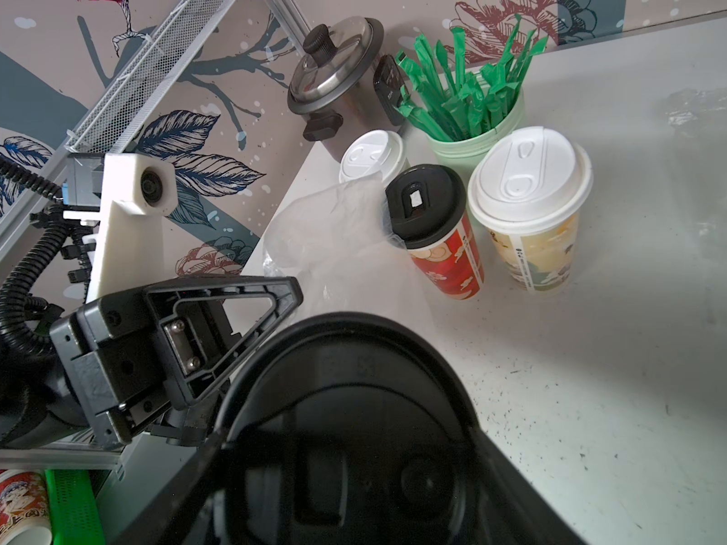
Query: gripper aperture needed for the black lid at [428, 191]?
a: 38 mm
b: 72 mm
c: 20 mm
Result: b: 72 mm
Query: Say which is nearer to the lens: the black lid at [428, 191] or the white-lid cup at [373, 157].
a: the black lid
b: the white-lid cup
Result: a: the black lid
